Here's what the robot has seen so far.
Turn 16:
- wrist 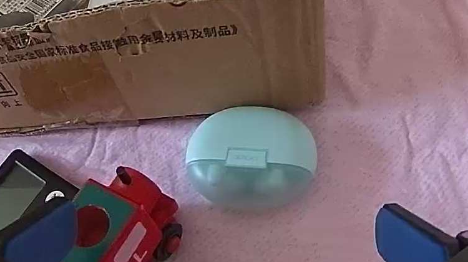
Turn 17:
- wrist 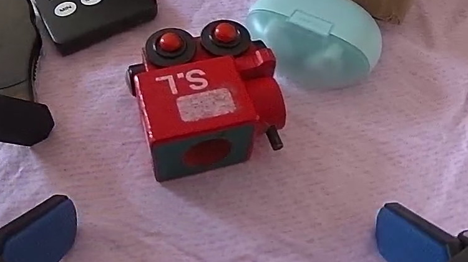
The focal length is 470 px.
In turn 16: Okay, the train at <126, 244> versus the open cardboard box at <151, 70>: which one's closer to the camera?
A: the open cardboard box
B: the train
B
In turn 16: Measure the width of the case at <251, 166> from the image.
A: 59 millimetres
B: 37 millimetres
A
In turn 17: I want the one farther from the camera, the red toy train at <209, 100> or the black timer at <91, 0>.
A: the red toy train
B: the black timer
B
